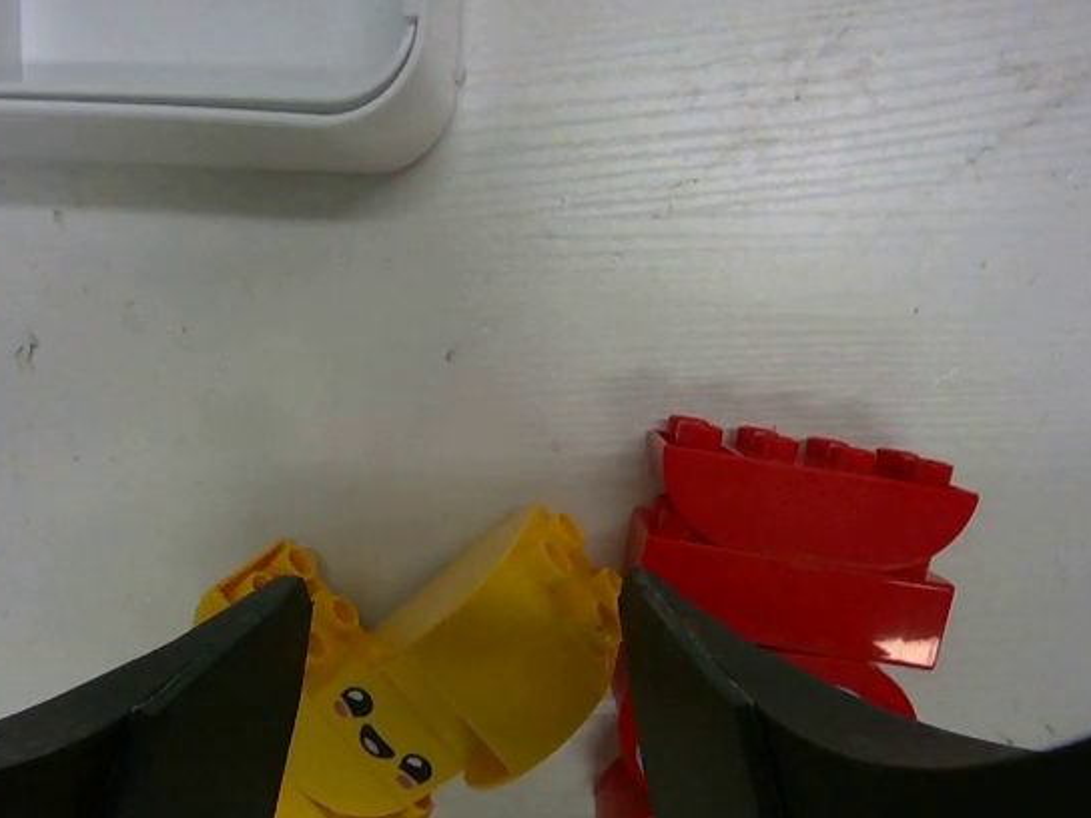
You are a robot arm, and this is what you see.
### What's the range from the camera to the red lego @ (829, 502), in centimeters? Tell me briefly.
In this image, the depth of the red lego @ (829, 502) is roughly 15.9 cm.

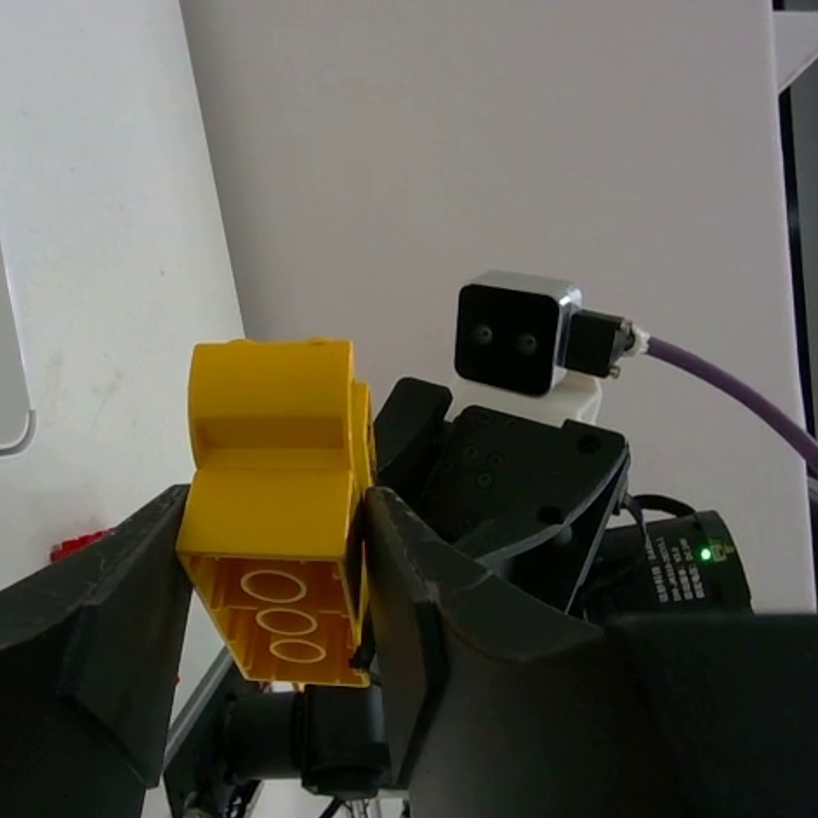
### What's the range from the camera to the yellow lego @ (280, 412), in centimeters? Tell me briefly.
In this image, the depth of the yellow lego @ (280, 412) is roughly 12.4 cm.

